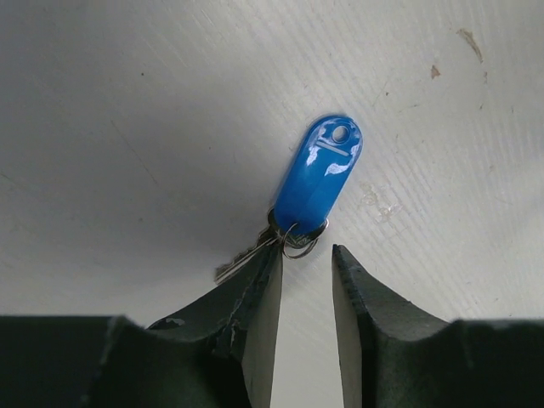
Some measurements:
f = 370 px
[request] Estimate the distance between the camera and the light blue key at x=318, y=173. Reply in plain English.
[reply] About 13.4 centimetres from the camera.
[request] I'm checking: the spot at x=442, y=168 further than 7 centimetres from the camera? (yes/no)
[reply] yes
[request] How much distance separates the camera from the spot at x=511, y=365? Reply in plain English.
[reply] It's 2.9 centimetres away.
[request] What's the length of the vector from the spot at x=440, y=106 to the light blue key at x=318, y=173? Reply in plain English.
[reply] It's about 5.5 centimetres.
[request] Order the spot at x=216, y=217 and the spot at x=65, y=147 by distance to the camera: which is closest? Reply in plain English.
[reply] It looks like the spot at x=65, y=147 is nearer.
